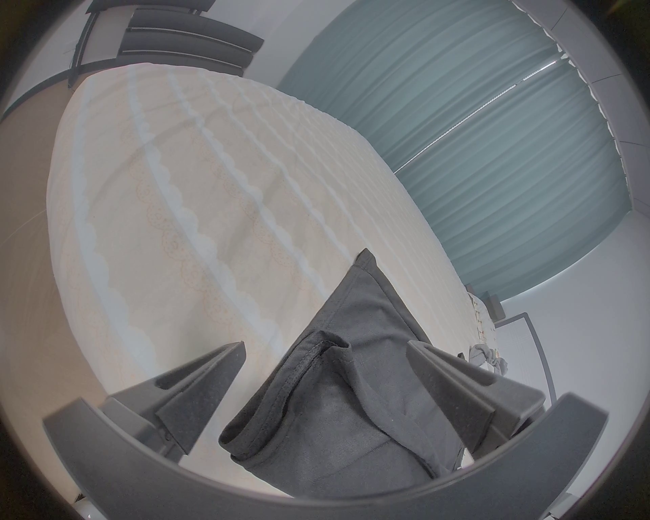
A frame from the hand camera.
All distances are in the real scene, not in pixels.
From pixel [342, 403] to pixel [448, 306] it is 23.3 inches.
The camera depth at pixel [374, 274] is 10.0 inches.
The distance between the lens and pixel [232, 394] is 3.6 inches.
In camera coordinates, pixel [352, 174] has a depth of 17.6 inches.
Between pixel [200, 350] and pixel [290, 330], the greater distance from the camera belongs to pixel [290, 330].
